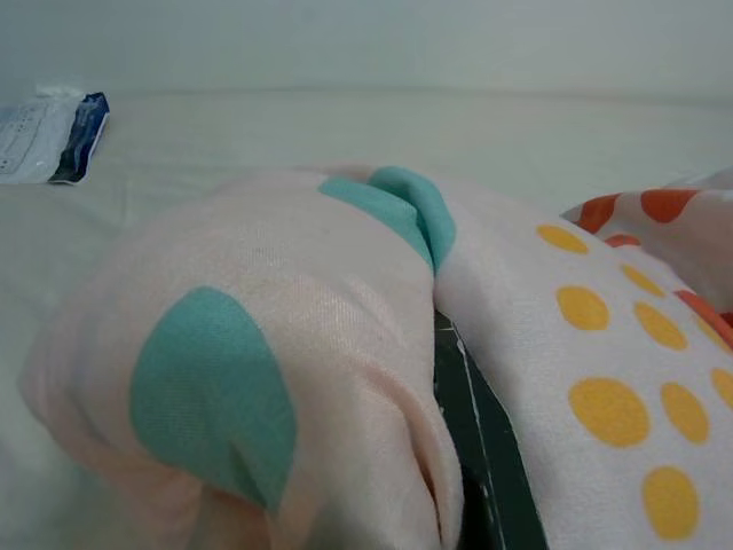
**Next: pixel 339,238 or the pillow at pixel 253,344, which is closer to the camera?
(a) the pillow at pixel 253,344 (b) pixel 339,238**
(a) the pillow at pixel 253,344

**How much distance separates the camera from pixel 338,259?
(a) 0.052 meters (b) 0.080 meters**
(b) 0.080 meters

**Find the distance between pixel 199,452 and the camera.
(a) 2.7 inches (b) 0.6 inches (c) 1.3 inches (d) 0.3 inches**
(a) 2.7 inches

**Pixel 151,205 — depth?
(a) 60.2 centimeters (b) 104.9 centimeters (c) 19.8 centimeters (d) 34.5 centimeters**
(a) 60.2 centimeters

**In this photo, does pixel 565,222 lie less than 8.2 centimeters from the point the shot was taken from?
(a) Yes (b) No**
(b) No

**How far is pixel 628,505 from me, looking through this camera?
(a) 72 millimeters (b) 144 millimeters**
(a) 72 millimeters

